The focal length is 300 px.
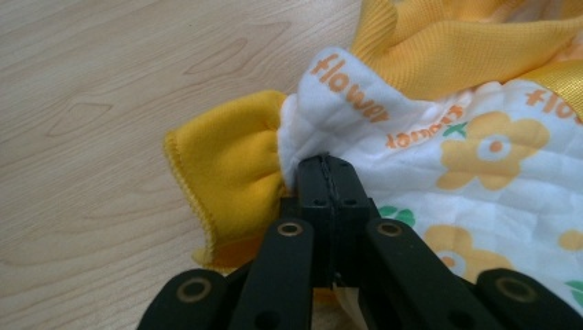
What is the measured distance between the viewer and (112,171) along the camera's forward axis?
127mm

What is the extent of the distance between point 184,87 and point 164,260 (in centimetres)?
8.2

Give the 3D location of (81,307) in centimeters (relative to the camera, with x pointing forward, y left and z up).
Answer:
(10.4, 7.4, -5.0)

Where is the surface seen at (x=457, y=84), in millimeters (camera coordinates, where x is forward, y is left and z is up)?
(114, -63, 31)

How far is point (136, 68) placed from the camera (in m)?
0.153

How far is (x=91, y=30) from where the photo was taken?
0.169 metres

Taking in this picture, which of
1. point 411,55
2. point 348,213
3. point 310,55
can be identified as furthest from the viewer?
point 310,55

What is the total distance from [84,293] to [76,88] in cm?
10.2

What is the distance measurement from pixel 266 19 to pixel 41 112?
0.400ft

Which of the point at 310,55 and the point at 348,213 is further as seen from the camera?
the point at 310,55

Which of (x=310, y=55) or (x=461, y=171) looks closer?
(x=461, y=171)

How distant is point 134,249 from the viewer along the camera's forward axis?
111mm

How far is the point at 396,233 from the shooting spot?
0.072 meters

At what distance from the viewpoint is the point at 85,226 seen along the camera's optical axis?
117 mm

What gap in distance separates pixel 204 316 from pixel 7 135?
0.507 feet

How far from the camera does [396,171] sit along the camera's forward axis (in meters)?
0.096

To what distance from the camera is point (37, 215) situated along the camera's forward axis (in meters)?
0.121

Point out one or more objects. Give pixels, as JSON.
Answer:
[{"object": "yellow sleeve", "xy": [227, 171]}]
